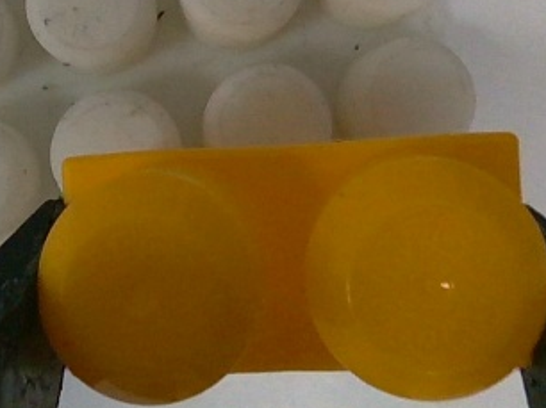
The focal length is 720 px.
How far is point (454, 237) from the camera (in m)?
0.08
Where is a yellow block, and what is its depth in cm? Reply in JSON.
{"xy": [388, 259], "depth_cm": 7.6}
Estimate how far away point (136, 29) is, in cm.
14.6
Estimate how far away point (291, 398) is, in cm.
16.4
